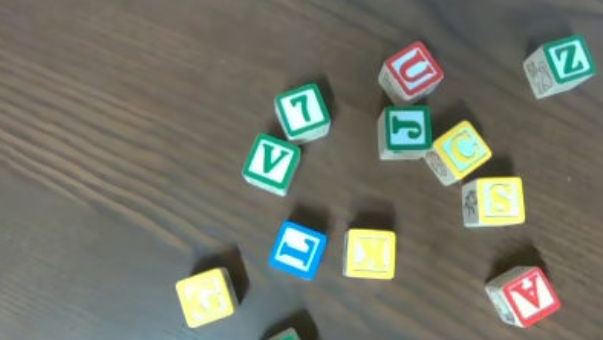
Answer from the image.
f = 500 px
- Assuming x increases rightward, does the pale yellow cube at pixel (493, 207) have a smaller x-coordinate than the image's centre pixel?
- no
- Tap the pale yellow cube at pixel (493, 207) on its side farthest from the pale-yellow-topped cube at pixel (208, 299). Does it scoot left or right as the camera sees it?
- left
